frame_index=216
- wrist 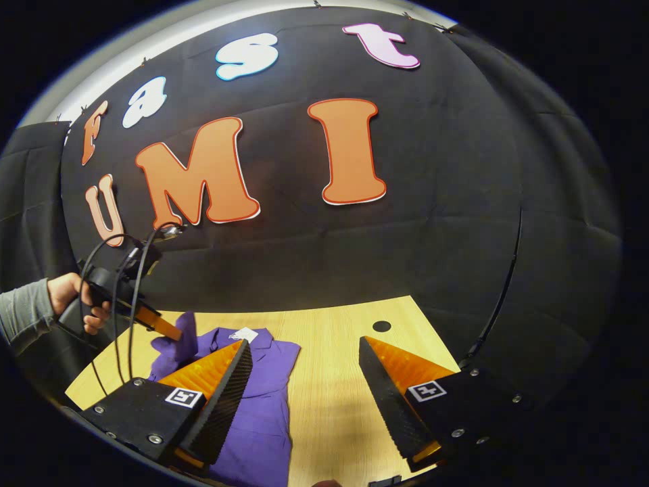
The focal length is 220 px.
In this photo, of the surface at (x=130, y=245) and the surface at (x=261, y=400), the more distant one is the surface at (x=130, y=245).
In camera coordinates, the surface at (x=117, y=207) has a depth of 0.476 meters.
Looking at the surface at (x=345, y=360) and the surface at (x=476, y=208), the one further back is the surface at (x=476, y=208).
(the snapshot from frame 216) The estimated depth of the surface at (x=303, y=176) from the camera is 0.484 meters.
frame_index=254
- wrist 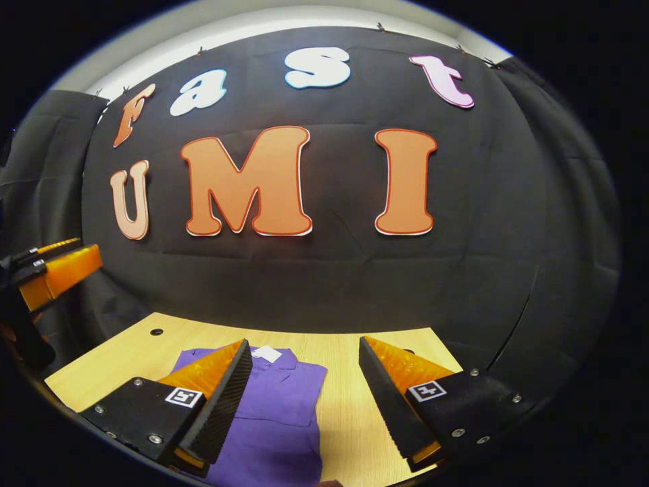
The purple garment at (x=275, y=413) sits 0.302 meters from the camera.
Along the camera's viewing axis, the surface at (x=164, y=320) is 0.642 meters out.
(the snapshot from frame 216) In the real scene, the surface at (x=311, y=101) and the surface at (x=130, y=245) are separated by 0.769 meters, point to point.
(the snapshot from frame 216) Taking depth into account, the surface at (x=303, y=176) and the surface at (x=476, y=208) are 0.512 meters apart.
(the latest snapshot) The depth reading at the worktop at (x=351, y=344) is 0.605 meters.
